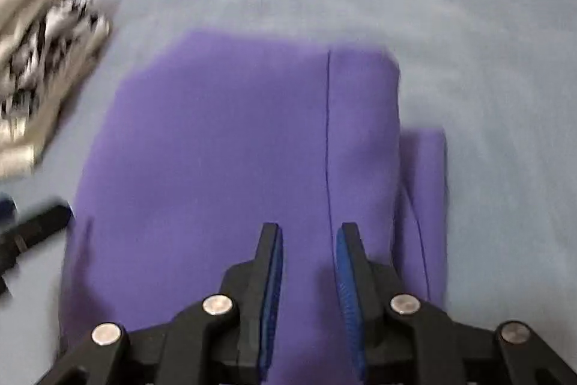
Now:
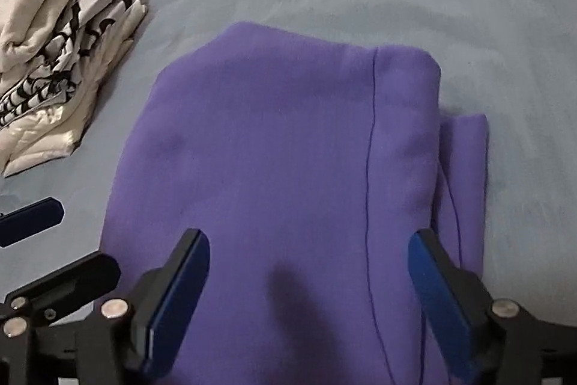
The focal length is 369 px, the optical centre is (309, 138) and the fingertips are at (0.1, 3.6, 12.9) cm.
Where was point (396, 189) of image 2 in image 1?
[357, 194]
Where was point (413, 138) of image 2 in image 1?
[372, 138]
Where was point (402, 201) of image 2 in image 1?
[364, 208]
